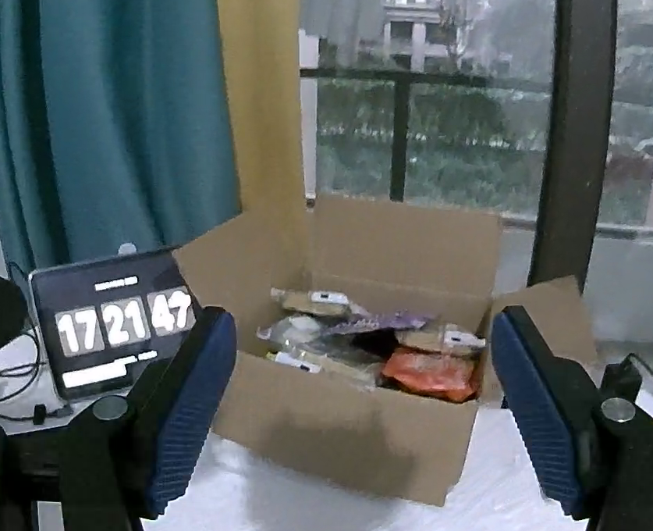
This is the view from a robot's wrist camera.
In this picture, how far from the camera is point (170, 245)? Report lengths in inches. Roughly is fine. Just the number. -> 25
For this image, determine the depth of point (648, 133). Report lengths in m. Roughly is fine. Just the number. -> 0.51
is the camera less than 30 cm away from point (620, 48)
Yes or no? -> no
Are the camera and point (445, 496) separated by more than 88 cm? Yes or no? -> no
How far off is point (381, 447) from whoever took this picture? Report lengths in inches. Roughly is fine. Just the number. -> 17
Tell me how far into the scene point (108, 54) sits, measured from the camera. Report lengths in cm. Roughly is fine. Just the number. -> 52
